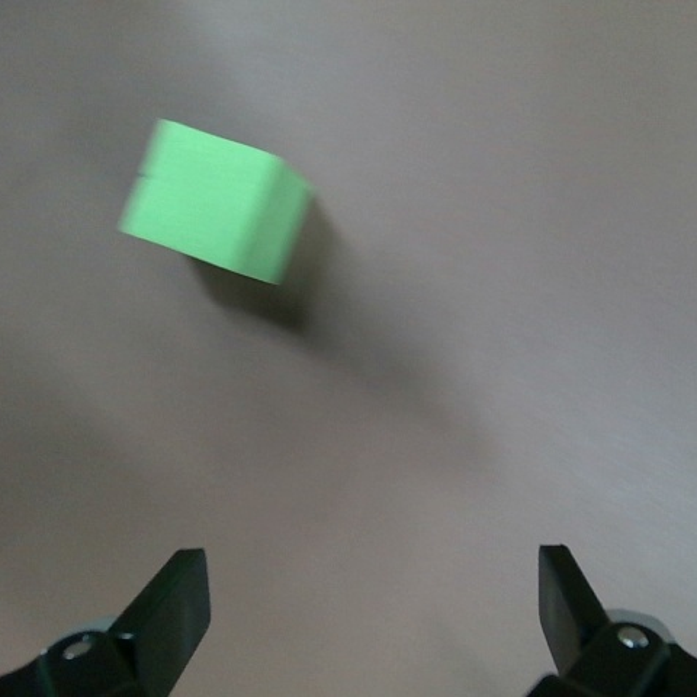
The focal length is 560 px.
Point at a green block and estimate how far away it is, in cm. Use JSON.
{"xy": [215, 199], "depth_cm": 26.9}
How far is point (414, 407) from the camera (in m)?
0.318
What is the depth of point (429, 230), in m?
0.319
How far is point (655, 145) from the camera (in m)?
0.308
